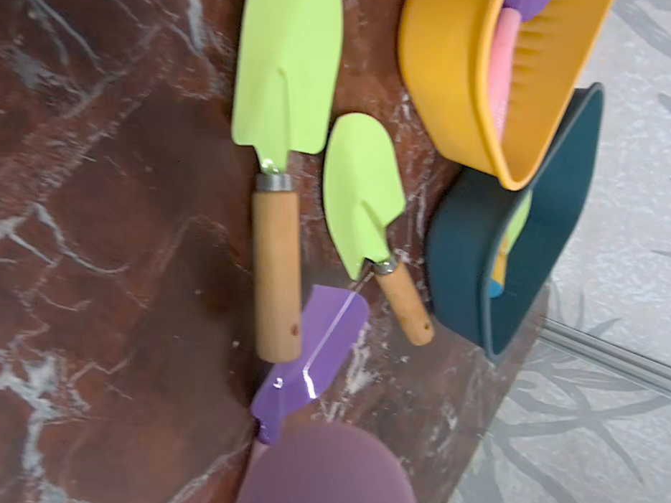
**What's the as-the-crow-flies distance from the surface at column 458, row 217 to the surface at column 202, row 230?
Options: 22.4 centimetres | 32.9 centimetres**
22.4 centimetres

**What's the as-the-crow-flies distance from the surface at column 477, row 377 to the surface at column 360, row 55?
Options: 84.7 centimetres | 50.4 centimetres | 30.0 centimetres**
50.4 centimetres

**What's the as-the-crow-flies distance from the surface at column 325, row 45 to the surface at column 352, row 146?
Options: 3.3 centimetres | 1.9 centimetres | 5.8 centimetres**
5.8 centimetres

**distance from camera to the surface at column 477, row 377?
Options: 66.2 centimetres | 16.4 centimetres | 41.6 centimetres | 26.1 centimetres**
66.2 centimetres

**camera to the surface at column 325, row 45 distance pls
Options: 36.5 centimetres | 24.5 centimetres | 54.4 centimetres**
24.5 centimetres

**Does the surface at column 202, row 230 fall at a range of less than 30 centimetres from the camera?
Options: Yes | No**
Yes

